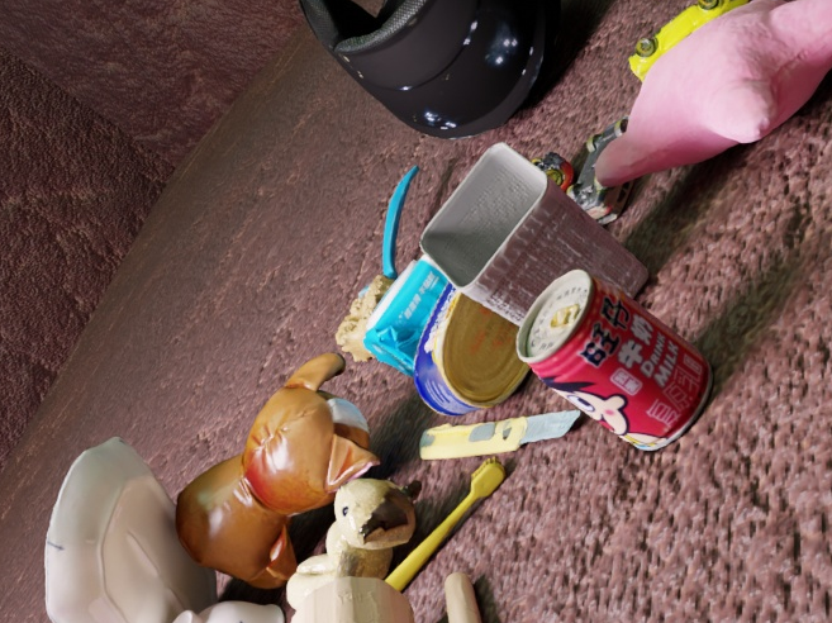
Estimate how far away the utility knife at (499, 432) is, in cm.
81.0
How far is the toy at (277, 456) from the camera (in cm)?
93.3
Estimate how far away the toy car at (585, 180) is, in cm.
87.8
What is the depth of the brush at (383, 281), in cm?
116.6
